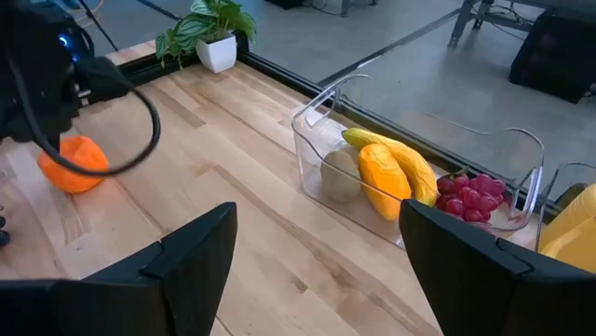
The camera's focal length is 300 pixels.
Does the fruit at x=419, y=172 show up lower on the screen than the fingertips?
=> no
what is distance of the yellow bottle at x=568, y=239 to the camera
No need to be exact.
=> 0.25 meters
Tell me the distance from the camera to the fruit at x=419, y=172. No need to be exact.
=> 0.39 meters
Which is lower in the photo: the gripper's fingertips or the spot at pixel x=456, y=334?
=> the spot at pixel x=456, y=334
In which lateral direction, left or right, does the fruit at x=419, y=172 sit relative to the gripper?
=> right
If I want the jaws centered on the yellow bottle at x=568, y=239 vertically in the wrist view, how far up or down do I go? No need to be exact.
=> down by 0.09 meters
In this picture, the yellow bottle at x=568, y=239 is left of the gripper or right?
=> right
